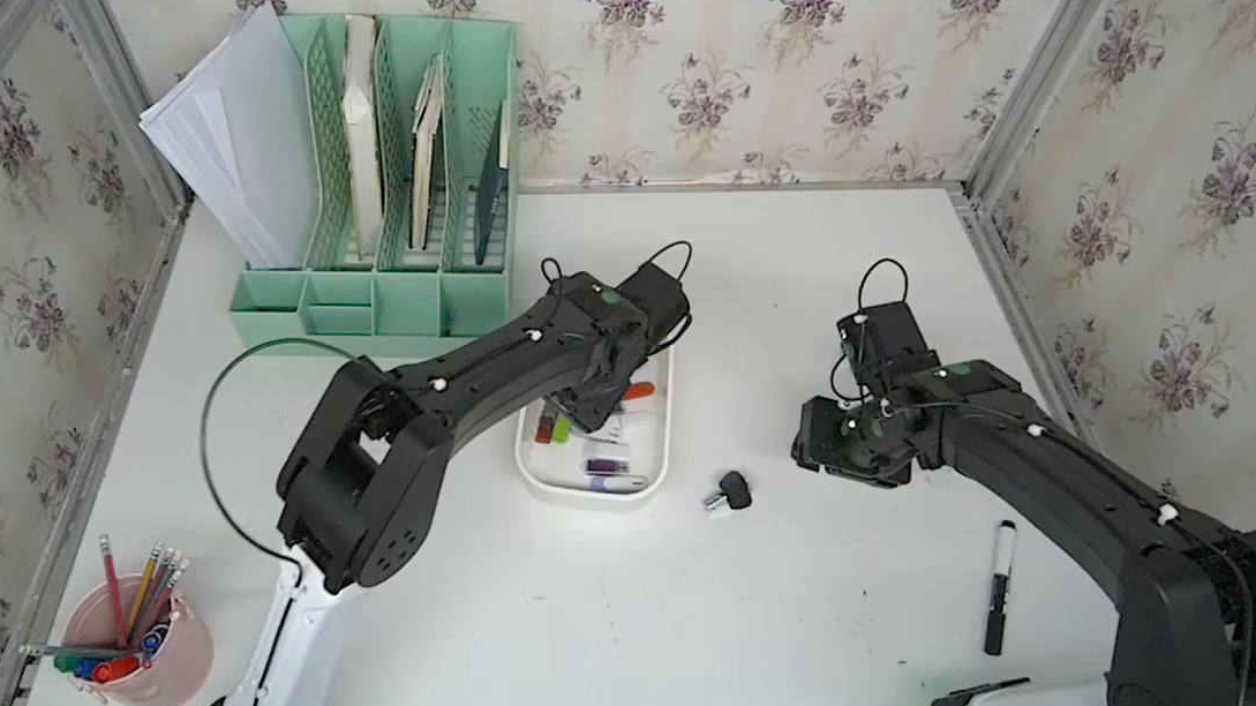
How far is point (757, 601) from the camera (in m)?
0.864
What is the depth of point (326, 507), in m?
0.551
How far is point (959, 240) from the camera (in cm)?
119.6
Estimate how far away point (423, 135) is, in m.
1.000
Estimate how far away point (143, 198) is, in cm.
119.5
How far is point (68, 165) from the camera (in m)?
1.012
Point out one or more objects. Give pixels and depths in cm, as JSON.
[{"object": "pink pen cup", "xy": [133, 640], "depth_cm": 77.6}, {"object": "white book in organizer", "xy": [359, 105], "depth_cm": 94.5}, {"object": "white paper stack", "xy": [239, 132], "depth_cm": 96.5}, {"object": "beige notebook in organizer", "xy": [434, 91], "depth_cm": 104.1}]
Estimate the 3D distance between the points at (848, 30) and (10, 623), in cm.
118.6
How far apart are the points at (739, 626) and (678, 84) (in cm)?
68.8
